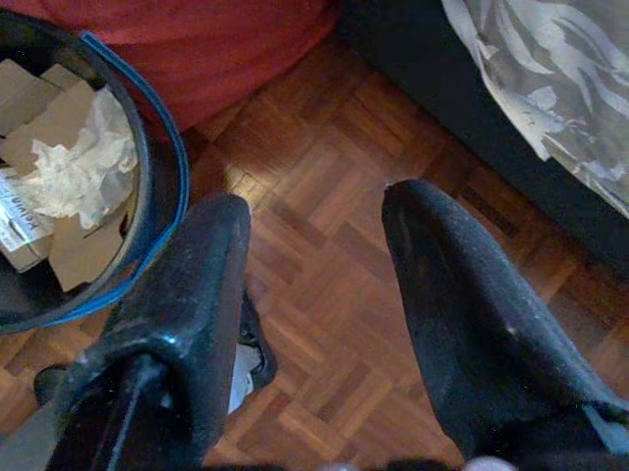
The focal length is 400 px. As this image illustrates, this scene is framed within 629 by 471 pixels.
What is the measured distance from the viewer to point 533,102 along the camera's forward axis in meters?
0.391

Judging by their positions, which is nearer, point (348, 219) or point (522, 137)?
point (522, 137)

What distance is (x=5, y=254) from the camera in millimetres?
475

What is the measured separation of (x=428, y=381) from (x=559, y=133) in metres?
0.432

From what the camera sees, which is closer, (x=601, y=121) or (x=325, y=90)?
(x=601, y=121)

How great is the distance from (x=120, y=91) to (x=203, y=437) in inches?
14.24

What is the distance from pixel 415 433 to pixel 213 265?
717mm

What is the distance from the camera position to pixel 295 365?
0.649 meters

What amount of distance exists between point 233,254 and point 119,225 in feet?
1.342

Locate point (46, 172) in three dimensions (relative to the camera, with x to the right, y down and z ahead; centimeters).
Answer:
(-33.5, -7.4, 49.2)

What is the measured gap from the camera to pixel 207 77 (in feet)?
1.642

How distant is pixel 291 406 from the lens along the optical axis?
654 millimetres

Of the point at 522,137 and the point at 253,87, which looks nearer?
the point at 522,137

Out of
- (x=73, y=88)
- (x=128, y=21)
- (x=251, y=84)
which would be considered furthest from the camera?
(x=251, y=84)

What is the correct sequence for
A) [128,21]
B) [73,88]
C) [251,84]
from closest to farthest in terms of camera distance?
1. [128,21]
2. [73,88]
3. [251,84]

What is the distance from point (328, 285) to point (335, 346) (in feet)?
0.343

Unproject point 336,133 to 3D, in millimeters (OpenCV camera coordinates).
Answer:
(37, -154, 621)

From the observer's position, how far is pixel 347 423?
66.0cm

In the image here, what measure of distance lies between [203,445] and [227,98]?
0.572 m

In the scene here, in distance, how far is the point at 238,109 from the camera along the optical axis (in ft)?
2.001

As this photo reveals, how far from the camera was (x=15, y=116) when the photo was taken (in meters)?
0.457

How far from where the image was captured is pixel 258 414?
0.653m

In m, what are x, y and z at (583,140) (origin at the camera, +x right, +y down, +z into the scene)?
(0.277, -0.093, 0.401)
